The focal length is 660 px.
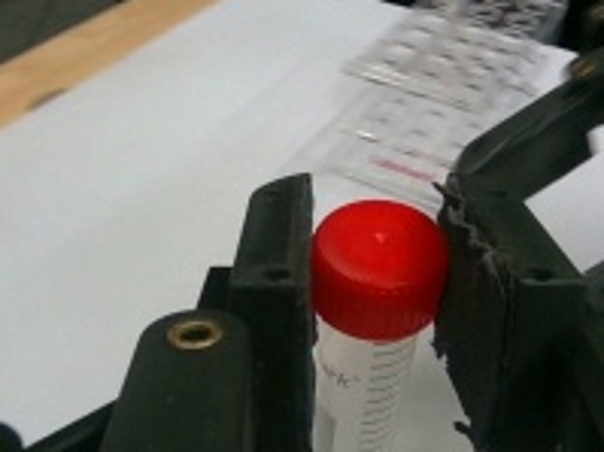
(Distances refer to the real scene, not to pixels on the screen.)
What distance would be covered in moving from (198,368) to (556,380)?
3.9cm

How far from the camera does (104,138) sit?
415 millimetres

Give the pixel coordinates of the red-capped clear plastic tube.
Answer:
[371,347]

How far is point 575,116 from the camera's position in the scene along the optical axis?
0.178 metres

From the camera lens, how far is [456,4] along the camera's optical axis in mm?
418

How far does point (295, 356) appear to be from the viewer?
0.076 metres

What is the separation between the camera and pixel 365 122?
438 millimetres

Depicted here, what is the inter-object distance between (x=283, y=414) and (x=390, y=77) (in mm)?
287

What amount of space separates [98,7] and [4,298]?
1.797m

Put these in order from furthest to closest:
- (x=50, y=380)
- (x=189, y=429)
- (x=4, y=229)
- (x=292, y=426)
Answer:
(x=4, y=229), (x=50, y=380), (x=292, y=426), (x=189, y=429)

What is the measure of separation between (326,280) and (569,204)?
328mm

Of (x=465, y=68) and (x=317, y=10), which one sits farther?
(x=317, y=10)

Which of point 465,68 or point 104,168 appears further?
point 104,168

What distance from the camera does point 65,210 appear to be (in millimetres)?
365

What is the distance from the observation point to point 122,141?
41.4cm

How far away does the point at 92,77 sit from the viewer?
0.507 meters

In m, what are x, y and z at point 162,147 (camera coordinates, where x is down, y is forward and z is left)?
(-0.049, 0.410, 0.087)

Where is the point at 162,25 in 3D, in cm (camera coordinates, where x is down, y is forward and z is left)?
(-17.5, 57.3, 12.2)
